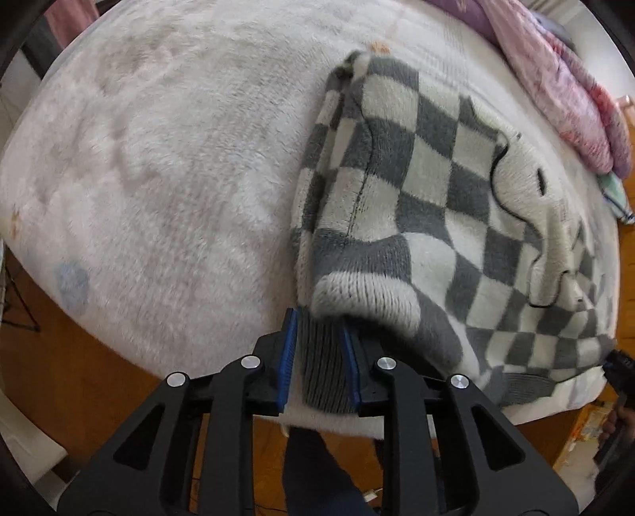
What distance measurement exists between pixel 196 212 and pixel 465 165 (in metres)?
0.273

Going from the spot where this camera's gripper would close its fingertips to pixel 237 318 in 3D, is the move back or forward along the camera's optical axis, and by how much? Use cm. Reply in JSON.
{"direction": "forward", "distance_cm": 4.9}

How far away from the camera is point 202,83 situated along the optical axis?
0.197 m

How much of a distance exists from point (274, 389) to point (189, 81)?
301 millimetres

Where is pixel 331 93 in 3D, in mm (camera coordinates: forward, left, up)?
(209, -16, 168)

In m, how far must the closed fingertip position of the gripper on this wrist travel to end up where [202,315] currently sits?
0.101

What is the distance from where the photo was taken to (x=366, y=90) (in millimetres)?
177

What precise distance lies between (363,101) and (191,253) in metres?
0.193

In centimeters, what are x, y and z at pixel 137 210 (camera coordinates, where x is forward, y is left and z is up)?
(17.3, 16.2, 4.1)

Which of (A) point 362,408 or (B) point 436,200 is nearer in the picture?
(A) point 362,408

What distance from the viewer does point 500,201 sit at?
0.227 metres

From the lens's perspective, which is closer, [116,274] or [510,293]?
[116,274]

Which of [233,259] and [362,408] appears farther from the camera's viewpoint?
[233,259]

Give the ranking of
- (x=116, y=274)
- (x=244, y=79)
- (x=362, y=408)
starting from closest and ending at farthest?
(x=362, y=408), (x=116, y=274), (x=244, y=79)

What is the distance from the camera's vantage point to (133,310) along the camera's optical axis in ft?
0.535

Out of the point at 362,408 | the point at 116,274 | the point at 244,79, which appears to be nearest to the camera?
the point at 362,408

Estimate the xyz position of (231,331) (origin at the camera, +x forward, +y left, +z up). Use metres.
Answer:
(0.177, 0.067, -0.059)

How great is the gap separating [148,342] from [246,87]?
0.265 meters

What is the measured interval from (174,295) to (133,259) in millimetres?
52

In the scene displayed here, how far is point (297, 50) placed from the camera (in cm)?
21.8

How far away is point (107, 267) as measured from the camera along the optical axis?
0.161 metres

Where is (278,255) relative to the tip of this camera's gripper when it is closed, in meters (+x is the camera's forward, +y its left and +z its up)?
(0.061, 0.030, 0.036)

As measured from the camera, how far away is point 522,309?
0.712 feet

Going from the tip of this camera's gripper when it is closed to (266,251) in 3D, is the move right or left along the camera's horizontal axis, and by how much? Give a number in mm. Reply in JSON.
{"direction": "left", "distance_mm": 39}

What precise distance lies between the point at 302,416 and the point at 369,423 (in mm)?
68

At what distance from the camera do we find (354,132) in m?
0.178

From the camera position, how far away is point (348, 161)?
176 millimetres
